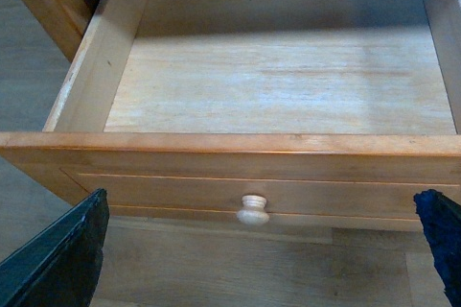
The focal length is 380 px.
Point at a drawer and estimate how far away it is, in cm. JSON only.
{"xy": [283, 152], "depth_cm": 23.0}
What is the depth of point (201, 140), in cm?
24.3
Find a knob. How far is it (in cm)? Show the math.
Location: (253, 209)
Edge pixels: (253, 195), (253, 224)
Span in pixels = 224 - 195 = 29 px
Real span ≈ 2.2 cm
Depth = focal length × real span / span in pixels = 380 × 2.2 / 29 = 28.8 cm
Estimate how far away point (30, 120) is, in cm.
83.6
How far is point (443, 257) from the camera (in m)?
0.09
